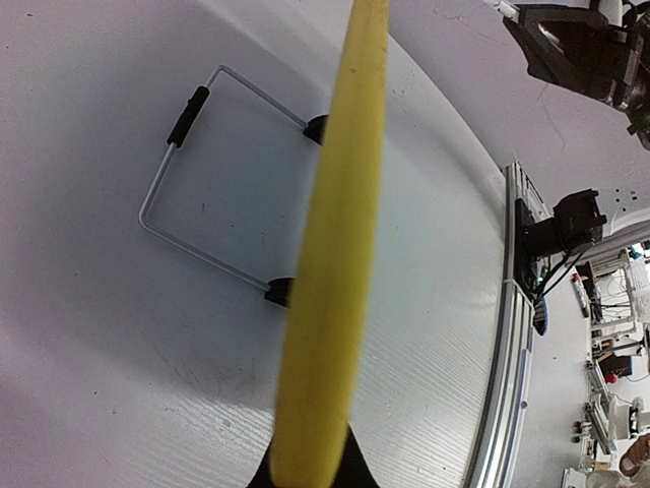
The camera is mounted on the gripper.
Question: Tell me: the spot at pixel (x=434, y=357) or the spot at pixel (x=78, y=395), which is nearer the camera?
A) the spot at pixel (x=434, y=357)
B) the spot at pixel (x=78, y=395)
Answer: B

Question: Tell me: the spot at pixel (x=82, y=352) or the spot at pixel (x=548, y=103), which is nearer the camera?
A) the spot at pixel (x=82, y=352)
B) the spot at pixel (x=548, y=103)
Answer: A

Question: Tell me: the spot at pixel (x=16, y=174) or the spot at pixel (x=610, y=177), which is nearer the camera?
A) the spot at pixel (x=16, y=174)
B) the spot at pixel (x=610, y=177)
Answer: A

Question: How far is the spot at pixel (x=17, y=238) from where the picture was taken?
A) 14.4cm
B) 27.7cm
Answer: A

Question: What is the Euclidean distance between the spot at pixel (x=82, y=352) and the spot at pixel (x=17, y=238)?
A) 4.6cm
B) 7.5cm
C) 2.8cm
D) 1.7cm
Answer: B

Question: need distance the spot at pixel (x=434, y=357) to the spot at pixel (x=78, y=395)
A) 30.2cm
B) 15.8cm
C) 109.9cm
D) 57.6cm
Answer: A

